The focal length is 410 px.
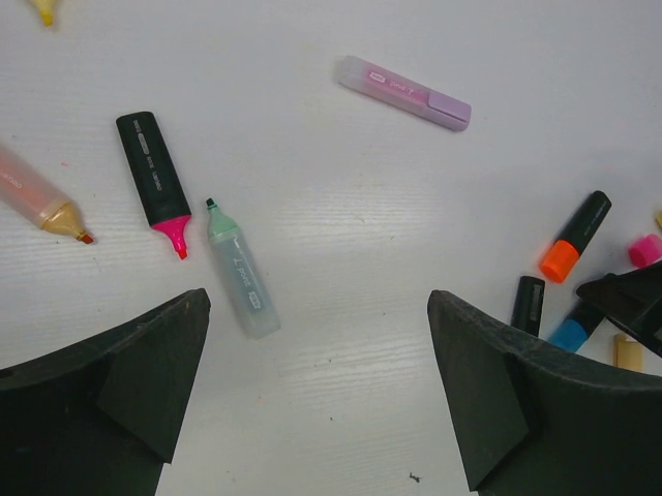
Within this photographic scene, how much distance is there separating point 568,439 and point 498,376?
0.085 feet

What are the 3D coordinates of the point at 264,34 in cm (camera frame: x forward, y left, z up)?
(29.7, 5.1, 16.2)

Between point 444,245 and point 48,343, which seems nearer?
point 48,343

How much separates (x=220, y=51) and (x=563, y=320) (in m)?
0.378

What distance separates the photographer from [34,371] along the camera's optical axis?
0.253 feet

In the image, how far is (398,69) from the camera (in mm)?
333

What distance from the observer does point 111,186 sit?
0.862 ft

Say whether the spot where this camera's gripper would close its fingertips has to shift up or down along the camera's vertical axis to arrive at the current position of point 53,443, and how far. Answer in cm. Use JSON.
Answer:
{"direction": "down", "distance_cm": 1.7}

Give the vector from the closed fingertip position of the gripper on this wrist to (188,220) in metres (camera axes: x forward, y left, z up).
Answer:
(0.128, 0.094, 0.039)

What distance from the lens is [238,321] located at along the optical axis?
0.288 meters

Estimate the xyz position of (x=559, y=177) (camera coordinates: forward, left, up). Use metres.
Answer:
(0.386, -0.217, 0.074)

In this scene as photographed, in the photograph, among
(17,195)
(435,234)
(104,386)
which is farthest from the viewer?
(435,234)

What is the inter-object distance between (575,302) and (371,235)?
0.225m

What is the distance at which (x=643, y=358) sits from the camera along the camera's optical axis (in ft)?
1.360

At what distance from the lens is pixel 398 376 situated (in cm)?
32.8

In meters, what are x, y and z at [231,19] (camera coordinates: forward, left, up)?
(0.289, 0.074, 0.169)

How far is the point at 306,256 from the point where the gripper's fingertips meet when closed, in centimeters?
15.7

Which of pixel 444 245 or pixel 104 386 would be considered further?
pixel 444 245

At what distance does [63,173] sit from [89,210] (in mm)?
27

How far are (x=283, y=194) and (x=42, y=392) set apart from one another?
9.56 inches

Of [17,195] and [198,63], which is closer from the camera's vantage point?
[17,195]

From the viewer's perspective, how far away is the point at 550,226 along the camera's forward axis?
382 millimetres

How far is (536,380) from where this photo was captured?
0.073 metres

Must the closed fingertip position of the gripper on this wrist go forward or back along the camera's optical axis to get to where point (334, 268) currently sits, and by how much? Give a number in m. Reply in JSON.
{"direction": "forward", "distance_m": 0.162}

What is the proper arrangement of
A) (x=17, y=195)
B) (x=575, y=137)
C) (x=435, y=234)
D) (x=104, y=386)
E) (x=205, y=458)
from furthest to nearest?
1. (x=575, y=137)
2. (x=435, y=234)
3. (x=205, y=458)
4. (x=17, y=195)
5. (x=104, y=386)

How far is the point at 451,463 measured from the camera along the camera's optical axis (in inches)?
13.48

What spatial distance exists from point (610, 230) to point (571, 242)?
0.241 feet
